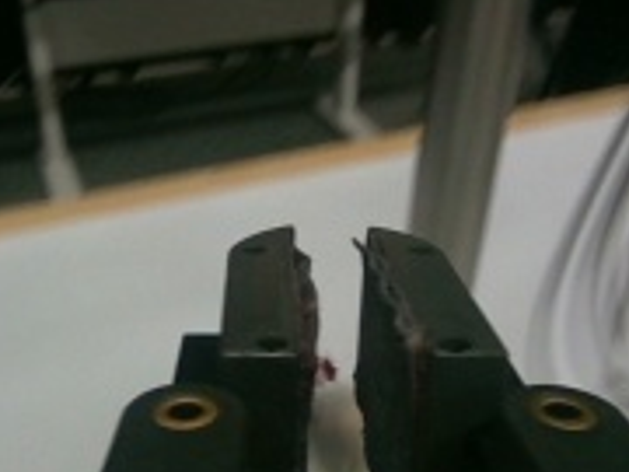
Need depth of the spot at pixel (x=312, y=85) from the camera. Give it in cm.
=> ~214.7 centimetres.
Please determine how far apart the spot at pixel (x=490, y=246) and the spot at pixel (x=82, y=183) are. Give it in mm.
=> ~1437 millimetres.
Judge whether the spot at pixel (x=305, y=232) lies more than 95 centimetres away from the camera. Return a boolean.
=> False
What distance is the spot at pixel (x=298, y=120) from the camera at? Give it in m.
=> ~2.024 metres.
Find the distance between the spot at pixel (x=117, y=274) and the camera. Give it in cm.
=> ~38.1 centimetres.
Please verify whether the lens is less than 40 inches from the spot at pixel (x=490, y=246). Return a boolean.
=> True
